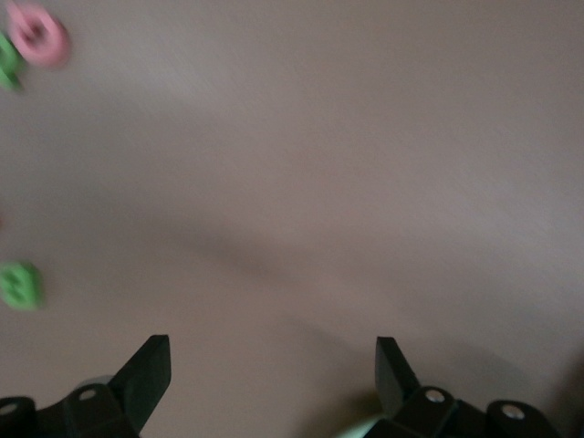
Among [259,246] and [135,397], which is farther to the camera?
[259,246]

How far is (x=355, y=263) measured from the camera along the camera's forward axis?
24.7 cm

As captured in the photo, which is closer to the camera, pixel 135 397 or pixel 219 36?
pixel 135 397

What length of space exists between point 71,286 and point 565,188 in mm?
356

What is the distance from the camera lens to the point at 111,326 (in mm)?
268

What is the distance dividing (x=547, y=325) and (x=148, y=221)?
11.45 inches

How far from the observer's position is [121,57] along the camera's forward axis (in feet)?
0.778

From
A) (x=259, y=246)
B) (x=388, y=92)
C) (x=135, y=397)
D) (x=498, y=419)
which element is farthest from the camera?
(x=259, y=246)

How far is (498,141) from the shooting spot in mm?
229

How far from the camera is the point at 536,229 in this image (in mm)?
235

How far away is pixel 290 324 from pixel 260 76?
17.4 centimetres

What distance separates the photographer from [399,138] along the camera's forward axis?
0.233 meters

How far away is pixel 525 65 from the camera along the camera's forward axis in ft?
0.725

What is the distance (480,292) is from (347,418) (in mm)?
135

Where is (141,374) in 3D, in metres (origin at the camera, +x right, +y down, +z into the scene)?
(-0.054, 0.053, 0.123)

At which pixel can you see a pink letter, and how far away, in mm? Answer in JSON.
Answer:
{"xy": [37, 34], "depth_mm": 238}

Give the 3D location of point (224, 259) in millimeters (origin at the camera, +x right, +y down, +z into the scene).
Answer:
(-50, 26, 253)

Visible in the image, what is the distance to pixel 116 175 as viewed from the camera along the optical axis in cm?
25.0
